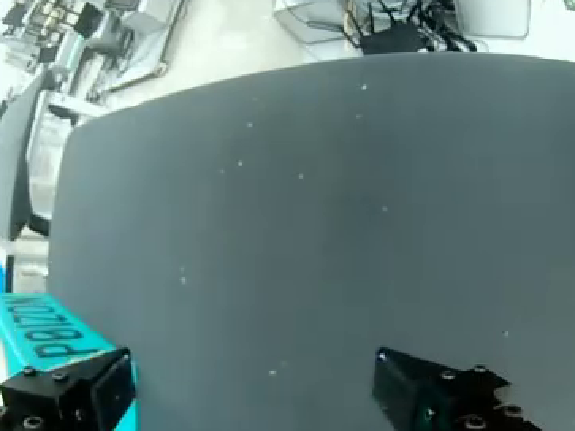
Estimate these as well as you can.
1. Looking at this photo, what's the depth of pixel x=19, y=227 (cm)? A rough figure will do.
97 centimetres
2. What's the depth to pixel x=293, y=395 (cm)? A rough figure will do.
27 centimetres
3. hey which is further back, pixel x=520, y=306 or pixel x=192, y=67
Pixel x=192, y=67
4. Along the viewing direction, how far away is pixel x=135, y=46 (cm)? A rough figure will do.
183 centimetres
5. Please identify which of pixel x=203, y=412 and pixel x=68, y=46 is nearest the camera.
Pixel x=203, y=412
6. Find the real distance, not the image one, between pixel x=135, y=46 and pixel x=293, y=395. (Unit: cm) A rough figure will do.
224 centimetres
